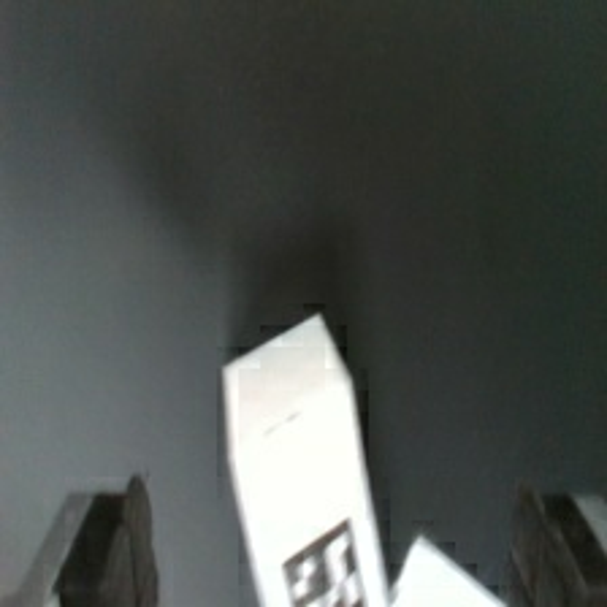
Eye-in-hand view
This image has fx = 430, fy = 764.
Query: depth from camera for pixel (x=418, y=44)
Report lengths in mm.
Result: 130 millimetres.
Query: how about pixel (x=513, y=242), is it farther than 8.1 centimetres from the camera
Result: Yes.
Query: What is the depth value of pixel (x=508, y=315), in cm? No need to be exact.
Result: 15 centimetres.
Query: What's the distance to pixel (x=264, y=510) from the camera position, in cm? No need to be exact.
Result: 11 centimetres.
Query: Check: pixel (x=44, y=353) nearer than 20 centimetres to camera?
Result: Yes.
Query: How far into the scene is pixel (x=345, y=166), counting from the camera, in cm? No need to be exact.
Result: 13 centimetres.
